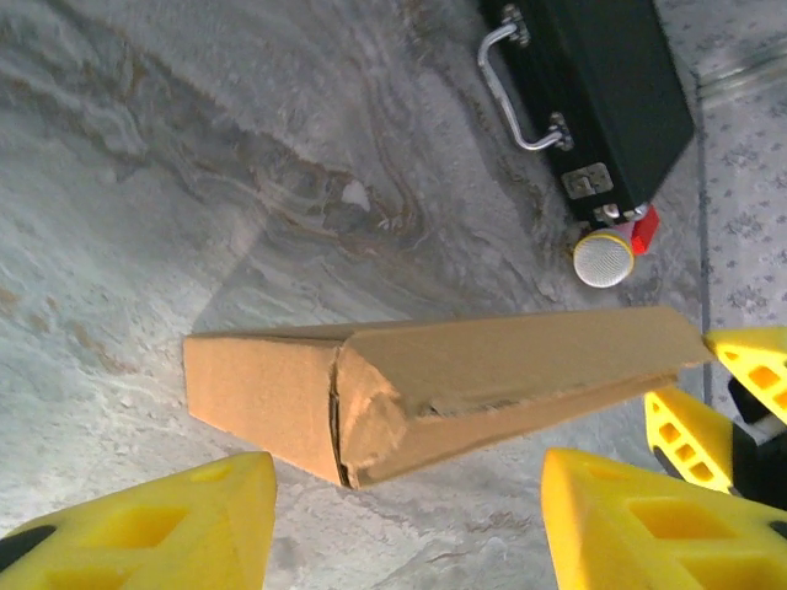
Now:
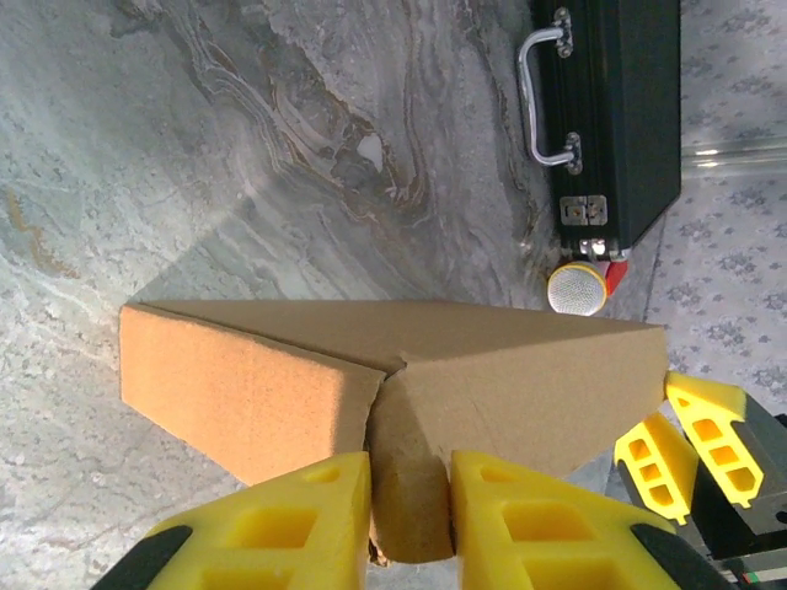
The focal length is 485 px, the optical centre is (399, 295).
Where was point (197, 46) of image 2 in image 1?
[183, 164]
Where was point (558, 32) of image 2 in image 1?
[511, 27]
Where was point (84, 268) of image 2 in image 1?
[140, 362]
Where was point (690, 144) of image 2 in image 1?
[710, 70]
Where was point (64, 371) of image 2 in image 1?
[145, 445]
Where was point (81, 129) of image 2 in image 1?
[113, 259]
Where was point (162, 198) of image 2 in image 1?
[186, 291]
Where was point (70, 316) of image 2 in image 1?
[140, 402]
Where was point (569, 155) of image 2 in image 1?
[556, 134]
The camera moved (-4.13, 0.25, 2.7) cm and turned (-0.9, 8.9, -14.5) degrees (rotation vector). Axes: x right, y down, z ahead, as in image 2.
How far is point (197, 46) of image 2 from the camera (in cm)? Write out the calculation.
Match in image 1: (183, 164)
Lens distortion: small
Without the rotation = (183, 164) rotated by (0.9, -8.9, 14.5) degrees = (131, 80)
Parallax in x = 131 − 197 = -66 px
Pixels from centre = 131 − 399 = -268 px
Depth = (focal length × move right − pixels from centre × move ahead) / parallax = (485 × (-4.13) − (-268) × 2.7) / (-66) = (-2003.05 − (-723.6)) / (-66) = -1279.45 / (-66) = 19.4 cm
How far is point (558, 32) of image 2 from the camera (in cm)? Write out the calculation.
Match in image 1: (511, 27)
Lens distortion: small
Without the rotation = (511, 27) rotated by (0.9, -8.9, 14.5) degrees = (497, 53)
Parallax in x = 497 − 558 = -61 px
Pixels from centre = 497 − 399 = 98 px
Depth = (focal length × move right − pixels from centre × move ahead) / parallax = (485 × (-4.13) − 98 × 2.7) / (-61) = (-2003.05 − 264.6) / (-61) = -2267.65 / (-61) = 37.2 cm
